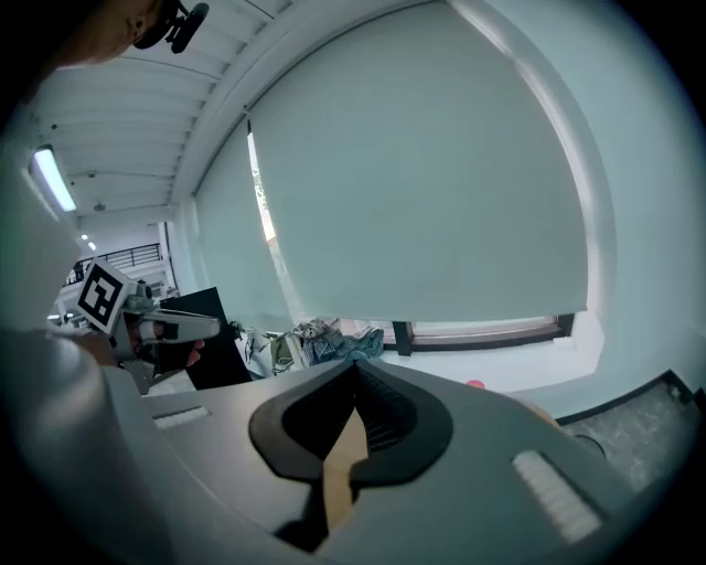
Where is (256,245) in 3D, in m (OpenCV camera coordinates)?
(-0.812, -0.272, 1.271)

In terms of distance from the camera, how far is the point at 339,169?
79.4cm

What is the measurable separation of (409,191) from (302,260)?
765 mm

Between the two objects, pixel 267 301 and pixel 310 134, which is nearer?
pixel 310 134

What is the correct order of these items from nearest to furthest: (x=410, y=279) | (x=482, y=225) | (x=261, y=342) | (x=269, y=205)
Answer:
(x=482, y=225), (x=410, y=279), (x=269, y=205), (x=261, y=342)

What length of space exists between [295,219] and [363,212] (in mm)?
493

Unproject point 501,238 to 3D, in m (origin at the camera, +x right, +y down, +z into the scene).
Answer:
(0.588, -0.154, 0.518)

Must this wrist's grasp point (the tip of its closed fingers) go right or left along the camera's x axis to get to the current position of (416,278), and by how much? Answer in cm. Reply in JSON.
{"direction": "right", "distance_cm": 30.3}

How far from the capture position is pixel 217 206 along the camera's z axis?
149.1 cm

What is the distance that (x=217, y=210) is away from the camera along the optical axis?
1503 millimetres

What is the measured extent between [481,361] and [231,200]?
7.510ft

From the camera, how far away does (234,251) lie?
1.469 meters

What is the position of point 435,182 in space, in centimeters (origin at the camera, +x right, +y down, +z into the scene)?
(34.6, -40.0, 60.0)

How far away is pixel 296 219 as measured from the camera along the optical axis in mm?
1018

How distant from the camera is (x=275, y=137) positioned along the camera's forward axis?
0.938 m

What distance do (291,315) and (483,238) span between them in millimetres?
1330

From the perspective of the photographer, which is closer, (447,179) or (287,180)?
(447,179)

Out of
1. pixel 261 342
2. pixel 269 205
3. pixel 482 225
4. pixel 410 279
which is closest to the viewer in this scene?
pixel 482 225

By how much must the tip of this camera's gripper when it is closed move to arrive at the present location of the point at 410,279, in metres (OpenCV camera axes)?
(0.281, -0.044, 0.650)

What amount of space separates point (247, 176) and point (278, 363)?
5.008 feet

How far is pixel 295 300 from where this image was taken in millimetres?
1266

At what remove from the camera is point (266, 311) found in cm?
142.6

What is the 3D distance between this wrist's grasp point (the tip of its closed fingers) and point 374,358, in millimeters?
920

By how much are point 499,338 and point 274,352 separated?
139.4 centimetres

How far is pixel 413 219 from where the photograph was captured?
0.687 meters

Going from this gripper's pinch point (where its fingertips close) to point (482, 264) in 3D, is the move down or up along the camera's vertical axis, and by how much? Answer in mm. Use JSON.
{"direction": "up", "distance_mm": 108}

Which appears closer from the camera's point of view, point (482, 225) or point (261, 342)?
point (482, 225)
